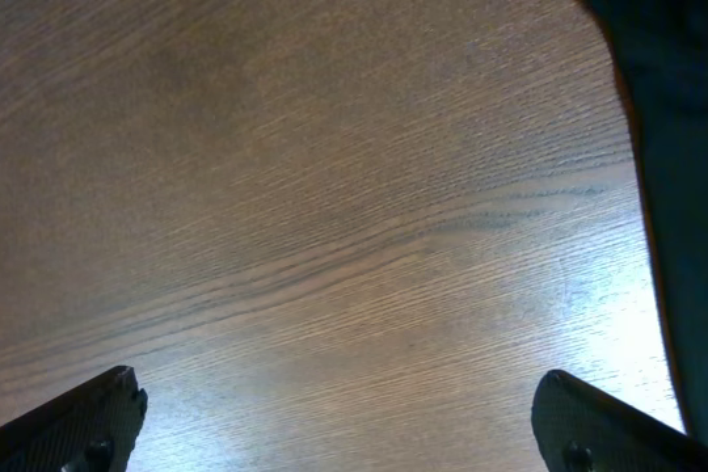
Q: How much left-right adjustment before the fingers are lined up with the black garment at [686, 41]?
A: right: 6.4in
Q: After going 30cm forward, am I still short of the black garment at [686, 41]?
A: no
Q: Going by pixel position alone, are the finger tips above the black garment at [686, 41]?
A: no
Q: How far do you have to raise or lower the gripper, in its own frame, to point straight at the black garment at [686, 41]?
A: up: 2.8in
